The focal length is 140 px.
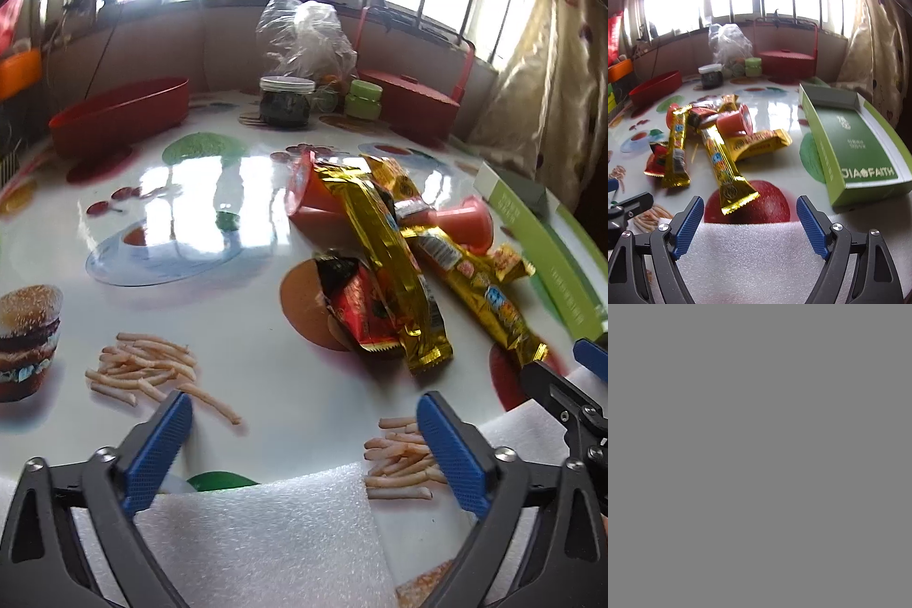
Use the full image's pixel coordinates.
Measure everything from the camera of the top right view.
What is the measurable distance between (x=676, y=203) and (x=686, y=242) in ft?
0.257

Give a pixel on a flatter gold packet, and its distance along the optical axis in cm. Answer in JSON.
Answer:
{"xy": [759, 145], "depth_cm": 16.8}

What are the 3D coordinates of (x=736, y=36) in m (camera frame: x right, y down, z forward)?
(-0.072, -0.401, 0.373)

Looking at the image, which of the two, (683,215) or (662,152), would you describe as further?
(662,152)

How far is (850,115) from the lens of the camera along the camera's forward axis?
0.249 metres

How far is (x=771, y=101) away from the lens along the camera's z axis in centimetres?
28.4

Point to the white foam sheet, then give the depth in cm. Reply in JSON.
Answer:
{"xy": [761, 257], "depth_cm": 9.1}

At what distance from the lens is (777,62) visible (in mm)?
388

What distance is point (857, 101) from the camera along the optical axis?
0.263m

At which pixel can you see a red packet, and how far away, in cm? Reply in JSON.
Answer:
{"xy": [656, 161], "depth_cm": 14.9}

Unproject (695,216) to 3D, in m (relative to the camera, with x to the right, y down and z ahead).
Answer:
(-0.046, 0.046, 0.089)

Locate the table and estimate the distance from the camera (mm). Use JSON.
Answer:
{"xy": [780, 161], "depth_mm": 171}

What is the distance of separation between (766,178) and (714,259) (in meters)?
0.098

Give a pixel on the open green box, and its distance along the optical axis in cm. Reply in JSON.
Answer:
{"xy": [855, 140], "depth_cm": 19.2}

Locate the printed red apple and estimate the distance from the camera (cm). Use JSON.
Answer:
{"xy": [768, 208], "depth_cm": 13.0}

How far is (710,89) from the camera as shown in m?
0.353

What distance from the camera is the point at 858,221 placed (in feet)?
0.353

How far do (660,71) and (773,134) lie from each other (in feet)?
2.334

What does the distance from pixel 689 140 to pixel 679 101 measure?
0.639 feet

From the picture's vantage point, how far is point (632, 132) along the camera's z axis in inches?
9.22

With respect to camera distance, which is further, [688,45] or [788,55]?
[688,45]

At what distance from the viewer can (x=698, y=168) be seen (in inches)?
6.47

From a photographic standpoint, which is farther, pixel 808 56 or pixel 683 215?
pixel 808 56
